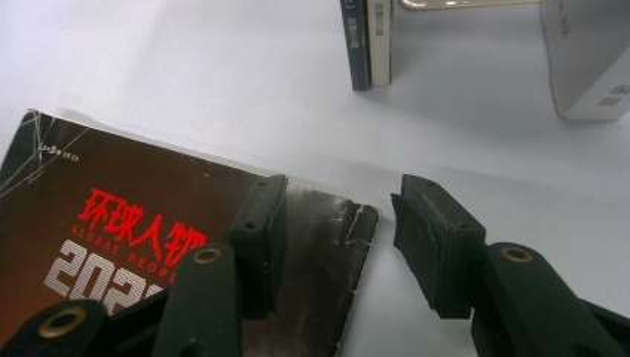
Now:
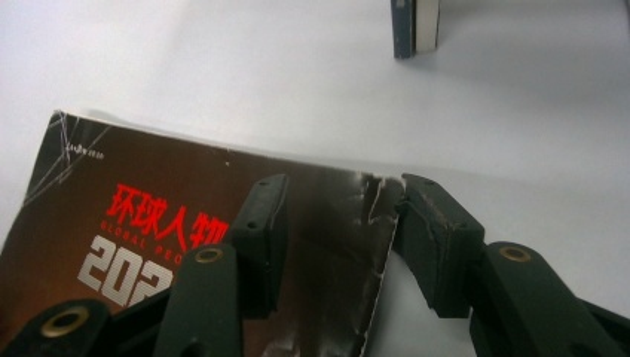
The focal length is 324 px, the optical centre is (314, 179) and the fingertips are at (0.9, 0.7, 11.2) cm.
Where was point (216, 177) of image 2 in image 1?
[194, 188]
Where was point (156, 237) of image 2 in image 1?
[130, 244]
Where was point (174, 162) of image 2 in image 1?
[149, 171]
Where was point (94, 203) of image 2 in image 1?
[66, 206]
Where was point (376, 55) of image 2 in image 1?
[336, 85]
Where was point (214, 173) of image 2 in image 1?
[193, 183]
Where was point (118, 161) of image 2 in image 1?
[94, 165]
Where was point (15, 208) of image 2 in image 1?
out of view
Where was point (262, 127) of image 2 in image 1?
[234, 141]
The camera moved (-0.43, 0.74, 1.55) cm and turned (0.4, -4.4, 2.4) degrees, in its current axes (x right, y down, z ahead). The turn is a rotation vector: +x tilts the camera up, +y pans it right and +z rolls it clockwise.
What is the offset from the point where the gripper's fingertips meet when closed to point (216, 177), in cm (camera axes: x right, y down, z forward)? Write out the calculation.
Match in image 1: (194, 188)
Lens distortion: small
Corrected for the turn = (194, 188) rotated by (-0.4, 4.4, -2.4) degrees = (222, 194)
Disparity in y = 194 − 177 = 17 px
Pixels from centre = 194 − 179 = 15 px
Depth = (focal length × move down − pixels from centre × move ahead) ÷ disparity = (324 × 0.74 − 15 × 1.55) ÷ 17 = (239.76 − 23.25) ÷ 17 = 216.51 ÷ 17 = 12.7 cm
Right of the camera = (x − centre x) × depth ÷ focal length = (216 − 314) × 12.7 ÷ 324 = -3.8 cm
Down from the camera = (y − centre y) × depth ÷ focal length = (177 − 179) × 12.7 ÷ 324 = -0.1 cm
From the fingertips = (right, down, depth) − fingertips = (-3.8, -0.1, 12.7) − (0.9, 0.7, 11.2) = (-4.7, -0.8, 1.5) cm
Between the fingers? no
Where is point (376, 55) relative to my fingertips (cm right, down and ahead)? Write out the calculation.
Match in image 1: (336, 85)
Lens distortion: small
Corrected for the turn = (336, 85) rotated by (-0.4, 4.4, -2.4) degrees = (357, 85)
Disparity in y = 85 − 55 = 30 px
Pixels from centre = 85 − 179 = -94 px
Depth = (focal length × move down − pixels from centre × move ahead) ÷ disparity = (324 × 0.74 − (-94) × 1.55) ÷ 30 = (239.76 − (-145.7)) ÷ 30 = 385.46 ÷ 30 = 12.8 cm
Right of the camera = (x − centre x) × depth ÷ focal length = (376 − 314) × 12.8 ÷ 324 = 2.4 cm
Down from the camera = (y − centre y) × depth ÷ focal length = (55 − 179) × 12.8 ÷ 324 = -4.9 cm
From the fingertips = (right, down, depth) − fingertips = (2.4, -4.9, 12.8) − (0.9, 0.7, 11.2) = (1.5, -5.6, 1.6) cm
Between the fingers? no
